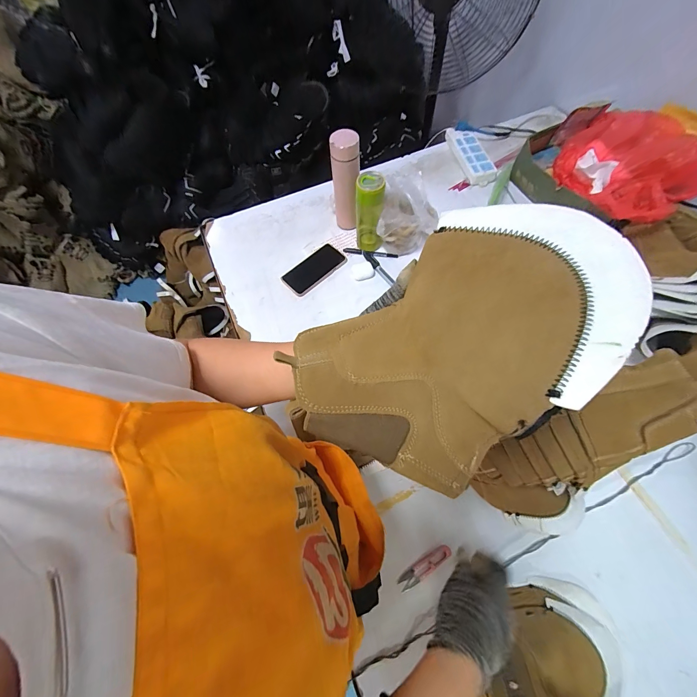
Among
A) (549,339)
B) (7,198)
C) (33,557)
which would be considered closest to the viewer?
(33,557)

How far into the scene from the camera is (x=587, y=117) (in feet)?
2.839

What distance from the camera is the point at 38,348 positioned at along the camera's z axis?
0.593ft

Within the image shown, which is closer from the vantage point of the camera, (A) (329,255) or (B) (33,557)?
(B) (33,557)

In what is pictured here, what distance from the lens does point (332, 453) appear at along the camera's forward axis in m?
0.497

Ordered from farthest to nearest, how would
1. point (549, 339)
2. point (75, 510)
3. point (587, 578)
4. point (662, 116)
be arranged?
point (662, 116), point (587, 578), point (549, 339), point (75, 510)

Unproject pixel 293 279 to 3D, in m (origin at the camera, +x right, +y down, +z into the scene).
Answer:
(-0.140, -0.176, 0.822)

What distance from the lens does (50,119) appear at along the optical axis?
1.490m

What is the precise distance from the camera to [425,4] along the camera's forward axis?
1.008m

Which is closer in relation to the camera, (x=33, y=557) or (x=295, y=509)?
(x=33, y=557)

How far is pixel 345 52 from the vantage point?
150.1 centimetres

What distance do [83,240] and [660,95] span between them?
2.658 meters

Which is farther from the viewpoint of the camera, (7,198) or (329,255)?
(7,198)

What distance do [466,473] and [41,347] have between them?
28.0 centimetres

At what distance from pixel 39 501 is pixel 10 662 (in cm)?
5.7

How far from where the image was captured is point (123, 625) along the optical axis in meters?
0.146

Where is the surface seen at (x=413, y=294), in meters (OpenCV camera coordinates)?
(0.055, -0.046, 0.273)

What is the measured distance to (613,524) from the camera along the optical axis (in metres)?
0.560

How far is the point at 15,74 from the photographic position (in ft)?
4.559

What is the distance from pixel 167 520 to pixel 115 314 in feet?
0.674

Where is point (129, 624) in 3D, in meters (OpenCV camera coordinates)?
(-0.101, 0.127, 0.148)

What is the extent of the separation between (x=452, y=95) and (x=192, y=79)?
1146mm

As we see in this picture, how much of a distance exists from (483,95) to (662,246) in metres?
0.943
